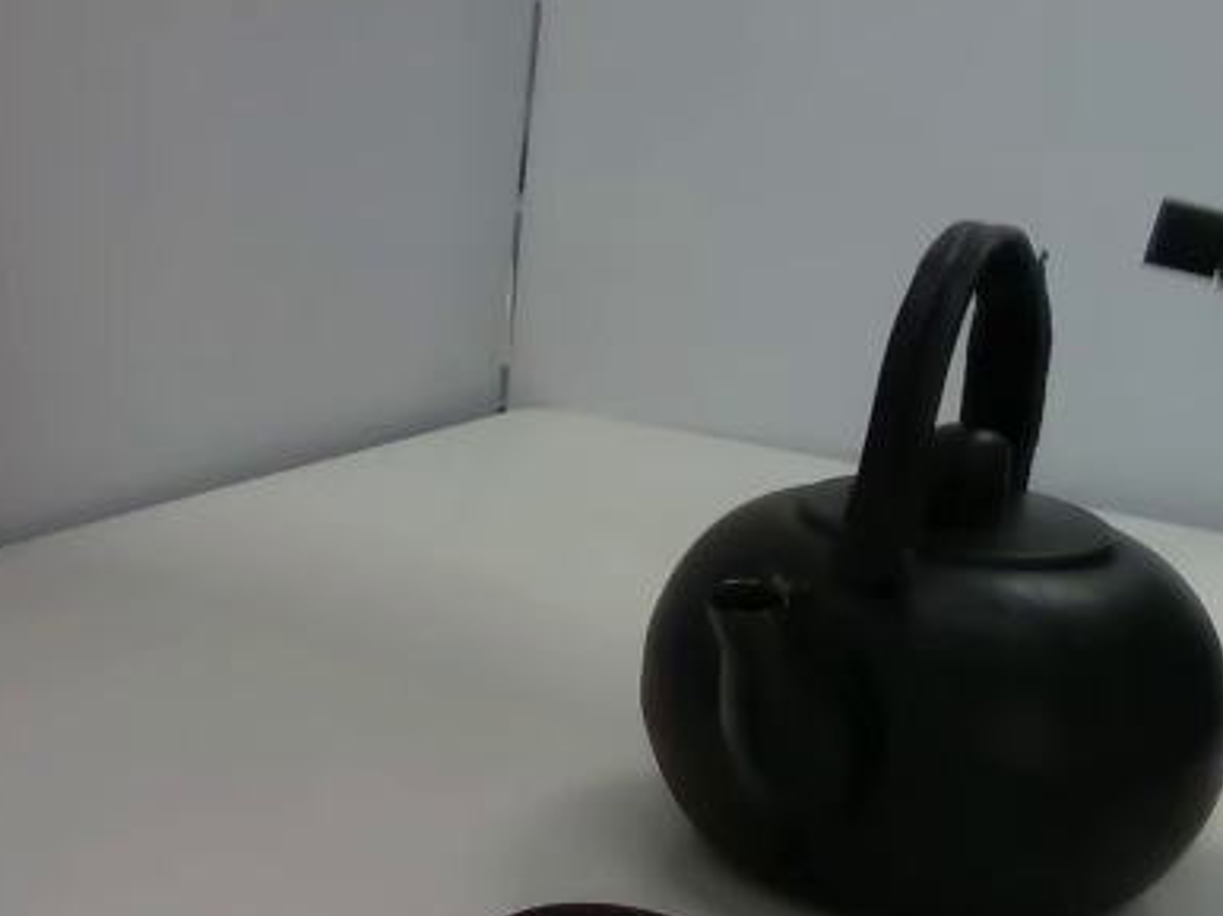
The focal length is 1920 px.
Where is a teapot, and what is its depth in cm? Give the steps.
Pixel: (942, 705)
Opposite edges: (798, 487), (1208, 812)
Span in the image = √((1208 − 798)² + (812 − 487)²) = 523 px
Actual span ≈ 11.6 cm
Distance = focal length × actual span ÷ span in the image = 1920 × 11.6 ÷ 523 = 42.6 cm
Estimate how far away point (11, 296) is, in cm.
67.3
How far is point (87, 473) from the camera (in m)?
0.726
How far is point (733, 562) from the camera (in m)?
0.452
